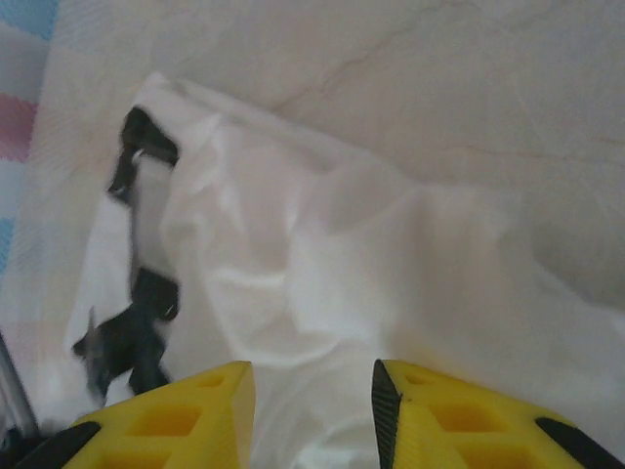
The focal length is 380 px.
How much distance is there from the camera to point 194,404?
70mm

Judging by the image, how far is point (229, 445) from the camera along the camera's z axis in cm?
6.9

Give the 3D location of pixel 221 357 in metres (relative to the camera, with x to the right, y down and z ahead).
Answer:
(-0.048, 0.067, 0.212)

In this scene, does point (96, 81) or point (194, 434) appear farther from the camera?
point (96, 81)

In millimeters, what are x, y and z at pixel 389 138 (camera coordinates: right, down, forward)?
(35, -42, 165)

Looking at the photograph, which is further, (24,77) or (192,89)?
(24,77)

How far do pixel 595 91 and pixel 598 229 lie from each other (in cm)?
4.4

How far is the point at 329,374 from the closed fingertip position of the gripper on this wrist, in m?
0.077

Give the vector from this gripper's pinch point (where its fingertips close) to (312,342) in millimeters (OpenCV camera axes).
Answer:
(0, 12, 76)

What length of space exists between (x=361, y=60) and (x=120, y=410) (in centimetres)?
16.8

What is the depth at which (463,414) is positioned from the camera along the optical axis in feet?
0.233

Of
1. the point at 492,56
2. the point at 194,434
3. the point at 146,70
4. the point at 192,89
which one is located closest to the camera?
the point at 194,434

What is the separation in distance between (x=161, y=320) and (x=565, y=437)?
233 millimetres

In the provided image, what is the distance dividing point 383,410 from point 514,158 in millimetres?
100

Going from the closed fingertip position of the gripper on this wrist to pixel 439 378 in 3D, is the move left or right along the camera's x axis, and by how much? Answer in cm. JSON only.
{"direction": "right", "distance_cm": 2.5}

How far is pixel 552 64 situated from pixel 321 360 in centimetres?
14.1

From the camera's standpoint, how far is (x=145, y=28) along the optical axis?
1.044ft

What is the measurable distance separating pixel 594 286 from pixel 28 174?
60.2 centimetres

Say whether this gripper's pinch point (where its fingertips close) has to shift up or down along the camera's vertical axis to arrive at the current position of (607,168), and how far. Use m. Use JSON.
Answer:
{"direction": "up", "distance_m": 0.056}

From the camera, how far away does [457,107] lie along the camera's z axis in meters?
0.148

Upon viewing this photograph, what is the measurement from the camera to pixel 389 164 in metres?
0.164

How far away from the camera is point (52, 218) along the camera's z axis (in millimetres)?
428

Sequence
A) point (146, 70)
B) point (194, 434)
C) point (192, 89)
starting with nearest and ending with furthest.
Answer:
point (194, 434) → point (192, 89) → point (146, 70)

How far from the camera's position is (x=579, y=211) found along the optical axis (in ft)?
0.394

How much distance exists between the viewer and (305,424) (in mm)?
173

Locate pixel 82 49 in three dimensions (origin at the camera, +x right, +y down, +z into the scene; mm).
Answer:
(-242, -200, 408)

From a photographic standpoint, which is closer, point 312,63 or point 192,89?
point 312,63
